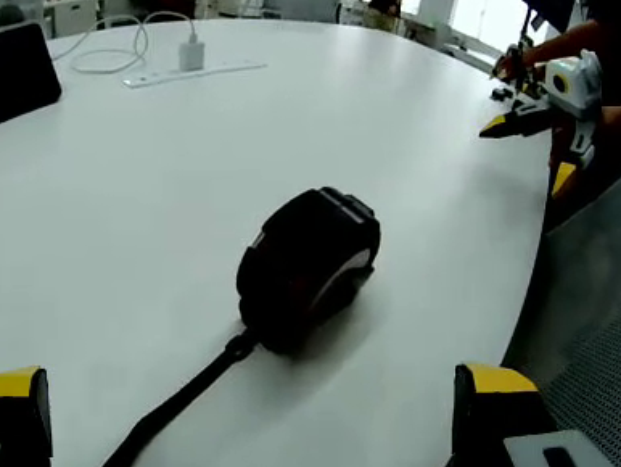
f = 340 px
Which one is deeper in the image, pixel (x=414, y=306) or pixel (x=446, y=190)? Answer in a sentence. Of pixel (x=446, y=190) and pixel (x=414, y=306), the more distant from the viewpoint is pixel (x=446, y=190).
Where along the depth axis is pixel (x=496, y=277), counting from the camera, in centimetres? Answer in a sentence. The z-distance from the camera to pixel (x=496, y=277) is 30.0 cm.
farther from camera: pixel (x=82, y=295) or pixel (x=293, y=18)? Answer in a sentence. Seen from the camera, of pixel (x=82, y=295) and pixel (x=293, y=18) the further one is pixel (x=293, y=18).
